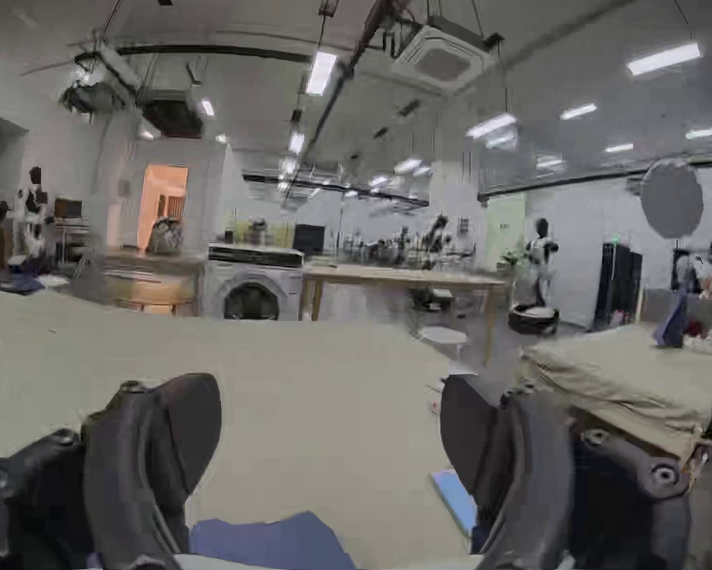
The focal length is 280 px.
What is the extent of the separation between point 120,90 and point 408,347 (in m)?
7.007

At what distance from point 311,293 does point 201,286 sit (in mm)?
699

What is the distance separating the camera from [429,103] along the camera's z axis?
6.897 meters

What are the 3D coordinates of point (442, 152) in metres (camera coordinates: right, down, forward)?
(2.263, -3.294, 6.496)

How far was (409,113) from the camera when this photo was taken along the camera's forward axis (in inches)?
302.10

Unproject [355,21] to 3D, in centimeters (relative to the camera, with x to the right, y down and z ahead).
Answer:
(13.3, -498.6, 385.8)

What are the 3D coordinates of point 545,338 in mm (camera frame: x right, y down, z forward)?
(2595, 796, 3356)

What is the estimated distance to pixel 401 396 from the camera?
693 millimetres

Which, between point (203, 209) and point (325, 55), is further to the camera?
point (203, 209)

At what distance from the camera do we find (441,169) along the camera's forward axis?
6.528 metres

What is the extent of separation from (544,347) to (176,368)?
1723 mm

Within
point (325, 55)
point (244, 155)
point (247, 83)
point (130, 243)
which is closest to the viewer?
point (325, 55)

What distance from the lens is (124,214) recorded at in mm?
4942

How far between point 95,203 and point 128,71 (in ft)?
9.889

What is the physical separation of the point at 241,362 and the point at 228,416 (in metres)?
0.267

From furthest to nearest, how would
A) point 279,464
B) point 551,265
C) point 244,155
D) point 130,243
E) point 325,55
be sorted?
point 244,155, point 130,243, point 551,265, point 325,55, point 279,464

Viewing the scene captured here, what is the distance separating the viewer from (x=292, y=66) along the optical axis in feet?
18.012

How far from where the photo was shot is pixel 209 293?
1.552 meters

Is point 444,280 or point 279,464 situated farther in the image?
point 444,280

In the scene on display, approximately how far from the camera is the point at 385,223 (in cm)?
917.6

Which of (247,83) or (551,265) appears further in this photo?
(247,83)

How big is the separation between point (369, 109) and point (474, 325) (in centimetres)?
718.7

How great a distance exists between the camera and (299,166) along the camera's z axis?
8.463 metres
